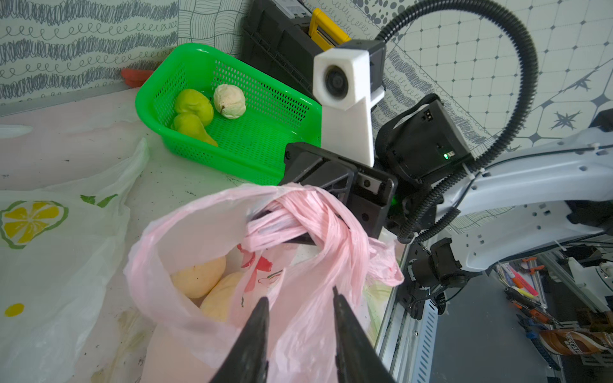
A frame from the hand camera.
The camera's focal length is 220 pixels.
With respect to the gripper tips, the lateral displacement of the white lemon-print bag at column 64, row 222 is 27.9 cm to the left.
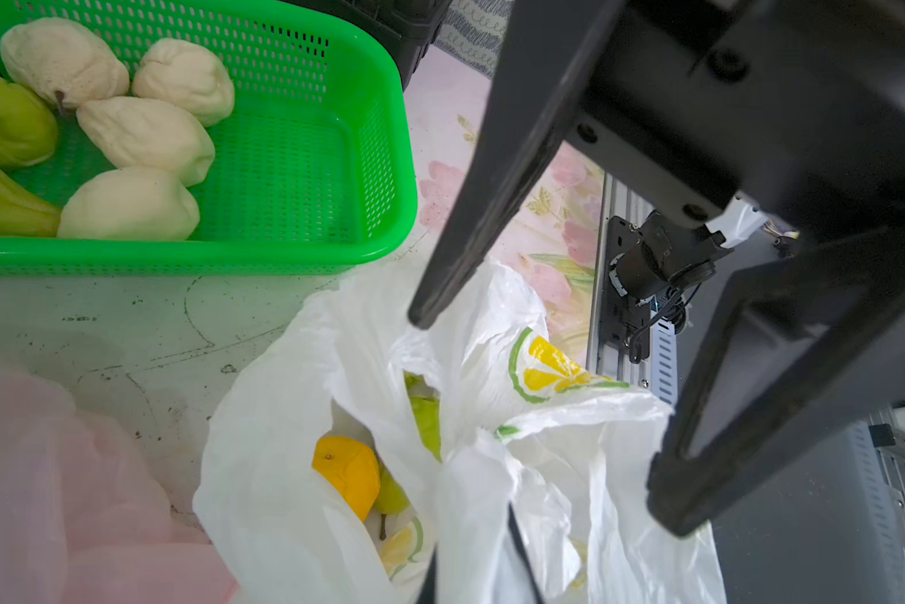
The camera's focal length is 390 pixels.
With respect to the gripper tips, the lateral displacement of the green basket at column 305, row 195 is 18.2 cm to the left.
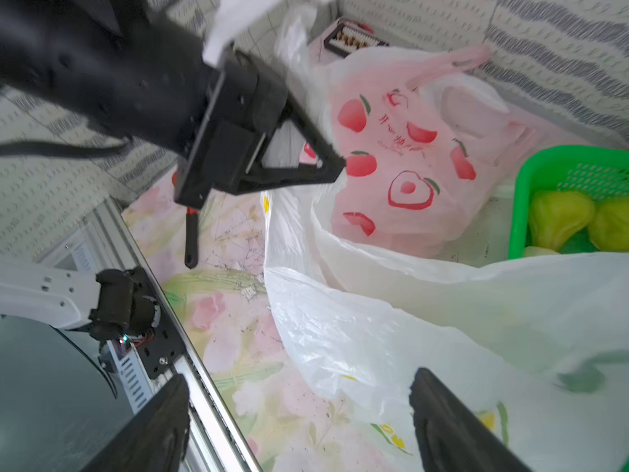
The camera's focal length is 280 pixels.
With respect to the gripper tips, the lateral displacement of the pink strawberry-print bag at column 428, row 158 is 19.4 cm to the right.
